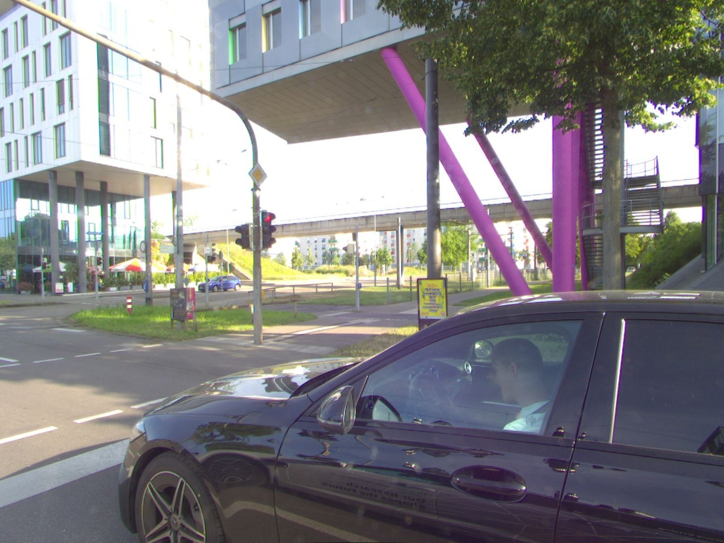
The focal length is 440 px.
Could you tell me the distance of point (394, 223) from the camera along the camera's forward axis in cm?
4537

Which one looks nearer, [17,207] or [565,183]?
[565,183]

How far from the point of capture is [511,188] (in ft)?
102

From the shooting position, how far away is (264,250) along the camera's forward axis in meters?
10.1

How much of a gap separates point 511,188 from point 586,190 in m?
5.92

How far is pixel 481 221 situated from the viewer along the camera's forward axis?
765 inches

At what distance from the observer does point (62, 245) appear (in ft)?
149

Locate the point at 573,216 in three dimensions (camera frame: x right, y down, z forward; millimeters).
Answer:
(9210, -2267, 19573)

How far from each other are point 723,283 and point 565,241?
505 centimetres

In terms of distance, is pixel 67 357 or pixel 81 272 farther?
pixel 81 272

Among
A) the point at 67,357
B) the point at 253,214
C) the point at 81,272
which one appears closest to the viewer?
the point at 67,357

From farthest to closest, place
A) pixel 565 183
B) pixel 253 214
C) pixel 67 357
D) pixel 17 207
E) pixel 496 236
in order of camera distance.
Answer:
pixel 17 207
pixel 496 236
pixel 565 183
pixel 253 214
pixel 67 357

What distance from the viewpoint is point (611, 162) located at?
7.60 metres

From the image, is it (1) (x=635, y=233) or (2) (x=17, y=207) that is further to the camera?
(2) (x=17, y=207)

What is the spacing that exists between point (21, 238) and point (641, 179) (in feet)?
170

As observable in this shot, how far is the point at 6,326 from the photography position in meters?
13.4

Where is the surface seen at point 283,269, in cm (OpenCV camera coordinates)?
(-1320, -26, 7458)

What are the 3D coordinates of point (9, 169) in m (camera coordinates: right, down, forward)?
(-34.50, -9.63, 42.94)

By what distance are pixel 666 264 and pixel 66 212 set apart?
53.8 meters

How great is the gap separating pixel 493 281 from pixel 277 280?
1291 inches

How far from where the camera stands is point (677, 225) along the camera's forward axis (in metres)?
53.9

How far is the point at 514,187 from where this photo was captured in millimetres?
31188

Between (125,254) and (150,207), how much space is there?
33627 millimetres
